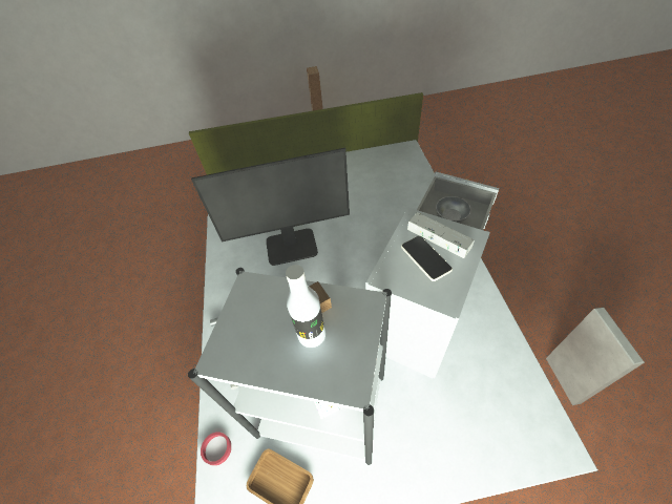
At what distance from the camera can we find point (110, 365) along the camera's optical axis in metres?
2.13

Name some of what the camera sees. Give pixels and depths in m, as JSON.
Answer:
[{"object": "box", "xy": [440, 234], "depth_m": 1.047}, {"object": "monitor", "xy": [278, 201], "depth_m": 1.434}, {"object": "phone", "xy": [426, 258], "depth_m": 1.034}]

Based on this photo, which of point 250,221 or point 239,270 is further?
point 250,221

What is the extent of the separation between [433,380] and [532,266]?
1.48m

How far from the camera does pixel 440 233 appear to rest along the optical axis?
1.05m

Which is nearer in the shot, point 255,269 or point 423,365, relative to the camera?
point 423,365

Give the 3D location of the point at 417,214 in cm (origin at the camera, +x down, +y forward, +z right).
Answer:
(-11.1, 110.0, 24.3)

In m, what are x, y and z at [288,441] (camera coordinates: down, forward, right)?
(0.595, 1.156, -0.150)

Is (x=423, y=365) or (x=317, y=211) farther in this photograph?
(x=317, y=211)

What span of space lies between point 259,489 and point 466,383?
731 millimetres

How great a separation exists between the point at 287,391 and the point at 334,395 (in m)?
0.09

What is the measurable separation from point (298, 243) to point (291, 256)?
81 mm

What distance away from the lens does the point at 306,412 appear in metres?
0.95

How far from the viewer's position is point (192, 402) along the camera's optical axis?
1971 millimetres

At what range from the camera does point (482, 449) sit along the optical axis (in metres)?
1.12

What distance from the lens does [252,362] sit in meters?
0.76

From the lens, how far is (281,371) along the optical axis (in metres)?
0.74

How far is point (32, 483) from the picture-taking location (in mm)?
1786
